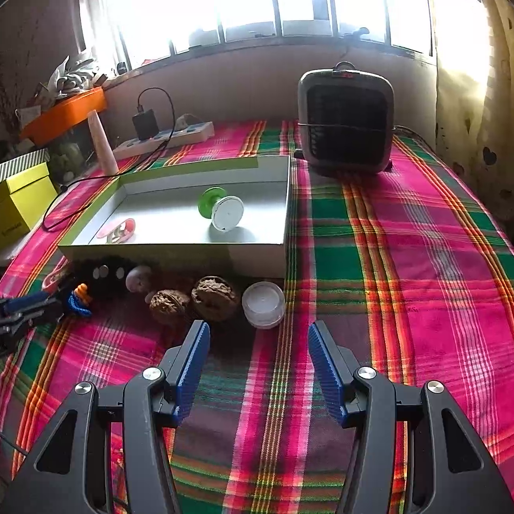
Would you mind estimating how wide the white round lid is? [m]
=> approx. 0.027 m
How far away from the viewer does the white round lid sit? [m]
=> approx. 0.150 m
Quick one: depth of the shallow white box? [m]
=> approx. 0.167 m
Of the black fuzzy toy and the pink clip, which is a longer way from the camera?
=> the pink clip
Is it the black charger or the grey heater that's farther from the camera?
=> the black charger
